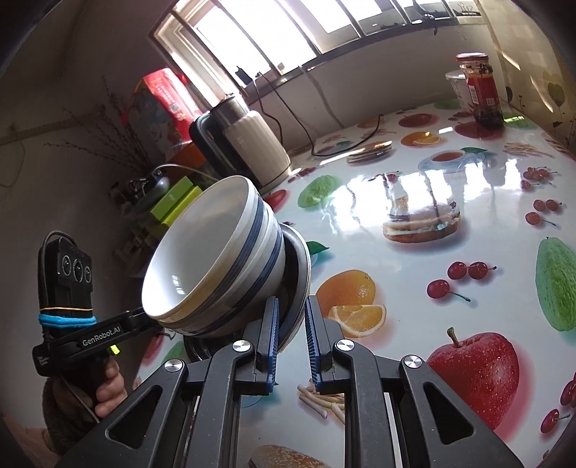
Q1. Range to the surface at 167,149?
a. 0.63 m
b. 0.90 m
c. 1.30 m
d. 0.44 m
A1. a.

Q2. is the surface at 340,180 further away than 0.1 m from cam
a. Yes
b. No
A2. a.

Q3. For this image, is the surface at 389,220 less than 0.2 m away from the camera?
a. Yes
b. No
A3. b.

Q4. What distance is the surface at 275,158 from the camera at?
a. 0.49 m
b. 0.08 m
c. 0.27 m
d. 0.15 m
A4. a.

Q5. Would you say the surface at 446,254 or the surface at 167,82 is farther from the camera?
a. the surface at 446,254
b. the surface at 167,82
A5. b.

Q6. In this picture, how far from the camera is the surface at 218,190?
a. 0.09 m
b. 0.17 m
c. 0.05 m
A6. b.

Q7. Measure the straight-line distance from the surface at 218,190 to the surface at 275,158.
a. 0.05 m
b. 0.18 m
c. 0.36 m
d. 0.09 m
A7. c.

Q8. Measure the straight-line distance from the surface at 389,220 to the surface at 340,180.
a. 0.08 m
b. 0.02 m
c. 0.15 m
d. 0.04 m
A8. c.

